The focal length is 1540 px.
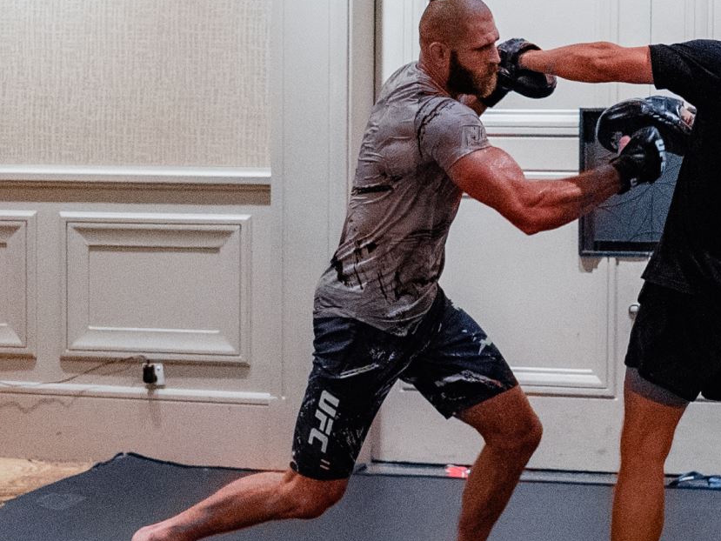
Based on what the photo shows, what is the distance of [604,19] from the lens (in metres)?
5.41

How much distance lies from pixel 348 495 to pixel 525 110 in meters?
1.50

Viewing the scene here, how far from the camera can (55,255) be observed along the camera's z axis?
5.95 metres

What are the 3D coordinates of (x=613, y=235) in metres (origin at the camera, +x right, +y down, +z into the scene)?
(0.90, -0.12, 5.43)

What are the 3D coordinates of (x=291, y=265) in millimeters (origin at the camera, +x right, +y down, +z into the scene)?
(-244, -19, 5626)

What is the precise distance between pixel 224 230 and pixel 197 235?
11 centimetres

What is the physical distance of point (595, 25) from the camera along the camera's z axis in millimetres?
5432

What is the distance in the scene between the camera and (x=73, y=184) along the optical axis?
5.90 metres

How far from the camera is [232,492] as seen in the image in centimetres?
375

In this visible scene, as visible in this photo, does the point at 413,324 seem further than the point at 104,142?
No

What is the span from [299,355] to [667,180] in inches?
58.0

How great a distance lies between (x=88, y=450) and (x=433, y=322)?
2580 millimetres

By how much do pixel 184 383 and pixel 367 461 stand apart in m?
0.74

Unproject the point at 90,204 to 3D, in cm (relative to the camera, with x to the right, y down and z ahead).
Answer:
(-100, -25, 589)

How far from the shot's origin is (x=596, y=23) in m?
5.43

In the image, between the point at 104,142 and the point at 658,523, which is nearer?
the point at 658,523

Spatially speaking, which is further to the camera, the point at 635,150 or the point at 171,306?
the point at 171,306

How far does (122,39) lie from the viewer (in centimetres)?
582

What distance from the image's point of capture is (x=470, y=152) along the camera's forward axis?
3.44 metres

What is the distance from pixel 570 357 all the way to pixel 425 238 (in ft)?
6.69

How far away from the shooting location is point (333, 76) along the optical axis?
5.54 meters
